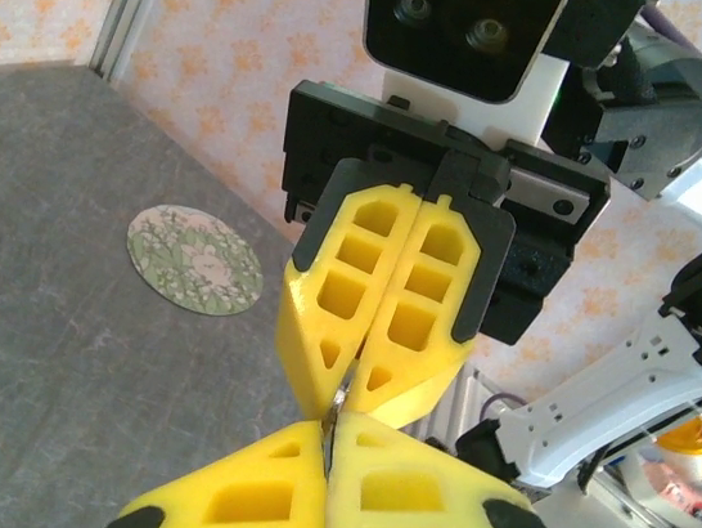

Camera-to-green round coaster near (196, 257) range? 62.3 centimetres
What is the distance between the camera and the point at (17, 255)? 47.4 centimetres
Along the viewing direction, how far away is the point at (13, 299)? 44.4 centimetres
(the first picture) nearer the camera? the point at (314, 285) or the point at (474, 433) The point at (314, 285)
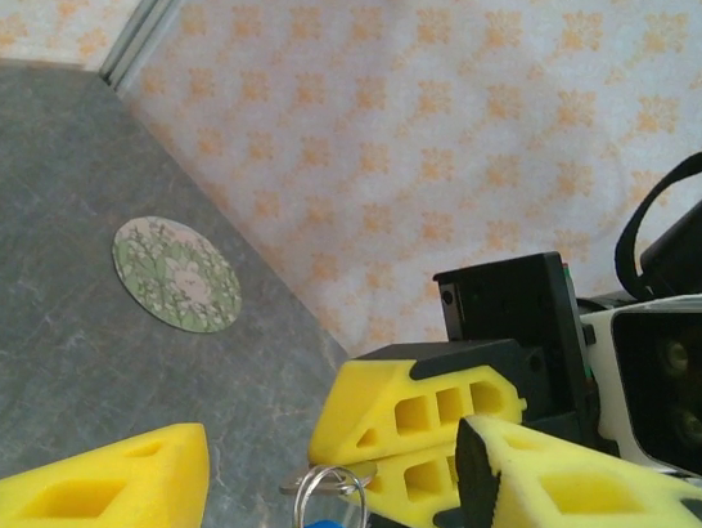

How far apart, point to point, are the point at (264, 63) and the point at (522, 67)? 37.9 centimetres
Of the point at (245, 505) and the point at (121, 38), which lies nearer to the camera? The point at (245, 505)
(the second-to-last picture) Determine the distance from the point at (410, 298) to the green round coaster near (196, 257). 53.8 centimetres
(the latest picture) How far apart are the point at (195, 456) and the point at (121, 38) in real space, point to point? 88.3 centimetres
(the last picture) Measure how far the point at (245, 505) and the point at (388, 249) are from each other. 43.8 centimetres
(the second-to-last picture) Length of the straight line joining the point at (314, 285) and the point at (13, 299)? 43.7 centimetres
